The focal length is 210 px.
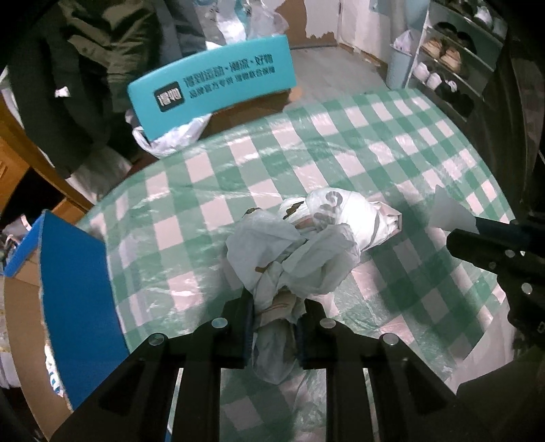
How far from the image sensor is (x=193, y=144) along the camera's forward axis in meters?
0.248

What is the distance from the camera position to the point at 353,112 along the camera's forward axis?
0.265 meters

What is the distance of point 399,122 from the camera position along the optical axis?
265mm

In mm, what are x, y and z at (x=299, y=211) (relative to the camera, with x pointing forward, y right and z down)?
(117, 16, -10)

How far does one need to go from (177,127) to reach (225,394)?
0.438m

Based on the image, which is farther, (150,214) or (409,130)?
(409,130)

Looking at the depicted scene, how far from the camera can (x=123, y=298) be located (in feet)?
0.615

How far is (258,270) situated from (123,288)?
197mm

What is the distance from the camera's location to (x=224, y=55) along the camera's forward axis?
0.946 feet

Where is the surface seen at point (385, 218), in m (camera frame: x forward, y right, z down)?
(0.121, 0.073, -0.007)

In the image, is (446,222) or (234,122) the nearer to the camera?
(446,222)

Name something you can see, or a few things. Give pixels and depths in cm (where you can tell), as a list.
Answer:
- checked worktop [340, 143]: 25.6 cm
- shoe rack [449, 57]

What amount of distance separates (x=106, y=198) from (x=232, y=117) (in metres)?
0.312

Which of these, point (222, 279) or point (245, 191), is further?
point (245, 191)

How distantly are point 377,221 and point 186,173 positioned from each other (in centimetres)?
22.1

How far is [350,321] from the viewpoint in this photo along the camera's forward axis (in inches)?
7.10

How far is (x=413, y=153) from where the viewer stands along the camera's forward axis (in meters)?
0.250

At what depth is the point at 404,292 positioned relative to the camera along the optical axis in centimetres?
18.4
